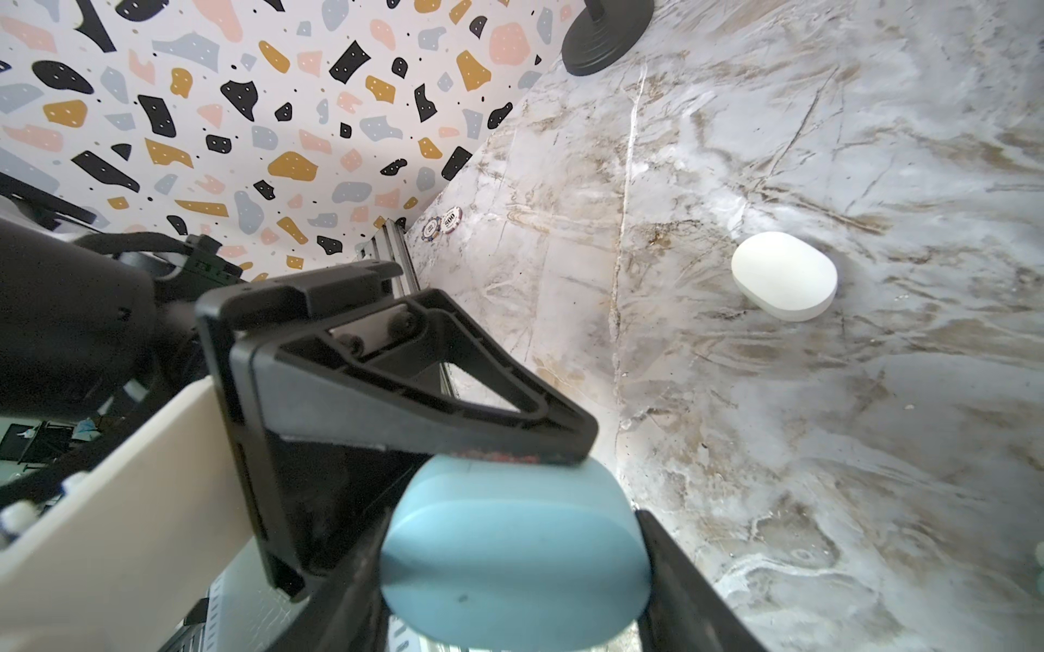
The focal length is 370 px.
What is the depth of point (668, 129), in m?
0.347
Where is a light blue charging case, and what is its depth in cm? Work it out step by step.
Location: (516, 560)
Opposite edges: (381, 552), (648, 557)
Size in the image = √((648 − 381)² + (557 − 552)²) = 267 px
True size ≈ 5.5 cm
Depth = focal length × true size / size in the image = 370 × 5.5 / 267 = 7.6 cm
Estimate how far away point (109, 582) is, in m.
0.077
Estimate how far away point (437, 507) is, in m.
0.073
